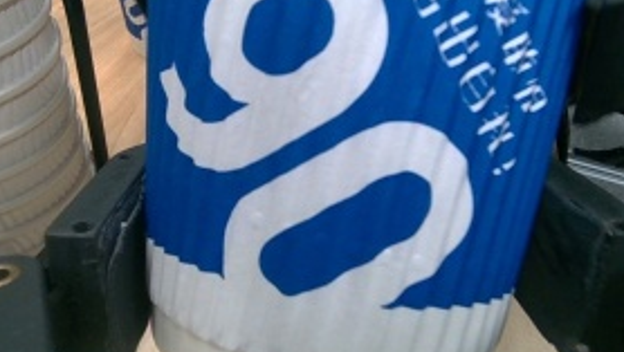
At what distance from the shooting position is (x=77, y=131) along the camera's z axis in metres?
0.191

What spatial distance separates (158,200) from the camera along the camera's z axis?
0.225ft

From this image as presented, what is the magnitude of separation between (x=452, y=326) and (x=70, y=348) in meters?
0.054

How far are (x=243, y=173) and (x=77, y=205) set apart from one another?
1.18 inches

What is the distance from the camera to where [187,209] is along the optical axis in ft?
0.213

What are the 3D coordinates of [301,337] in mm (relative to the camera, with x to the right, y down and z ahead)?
(-2, 21, 66)

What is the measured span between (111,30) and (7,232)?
234 millimetres

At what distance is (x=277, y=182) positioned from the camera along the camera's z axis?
0.060 m

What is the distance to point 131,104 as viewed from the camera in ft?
0.993

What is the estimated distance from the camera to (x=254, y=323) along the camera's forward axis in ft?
0.217

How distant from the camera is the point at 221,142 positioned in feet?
0.195

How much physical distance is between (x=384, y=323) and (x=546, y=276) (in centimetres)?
3.3

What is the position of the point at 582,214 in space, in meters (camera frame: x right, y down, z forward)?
(0.039, 0.005, 0.074)

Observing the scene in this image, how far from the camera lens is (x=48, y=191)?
17.9 centimetres

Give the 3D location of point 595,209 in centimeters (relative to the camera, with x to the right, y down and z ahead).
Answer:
(4.1, 0.5, 7.5)

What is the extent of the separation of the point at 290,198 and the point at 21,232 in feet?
0.524

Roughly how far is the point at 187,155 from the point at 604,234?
57 mm

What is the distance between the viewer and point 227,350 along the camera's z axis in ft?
0.225
